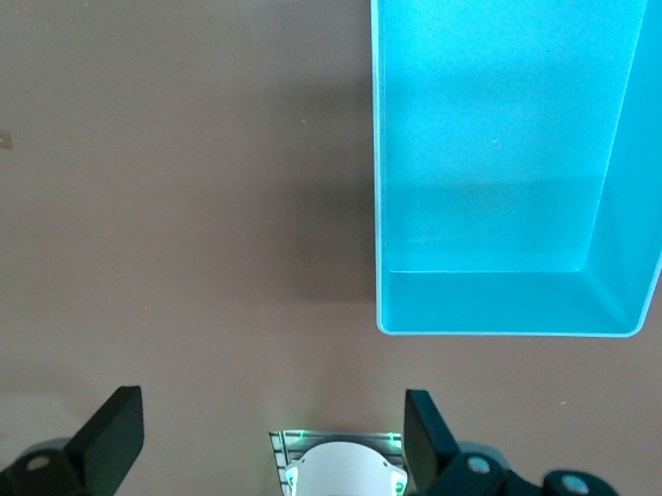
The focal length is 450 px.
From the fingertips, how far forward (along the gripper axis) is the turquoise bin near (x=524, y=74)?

Something like 266 millimeters.

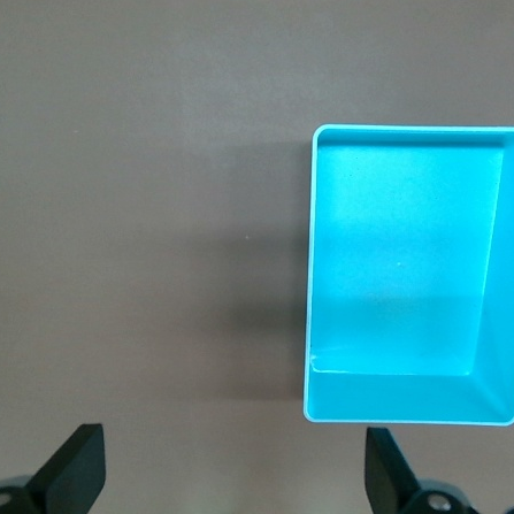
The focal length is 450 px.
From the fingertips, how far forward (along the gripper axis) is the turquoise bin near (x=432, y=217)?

Something like 383 millimeters.

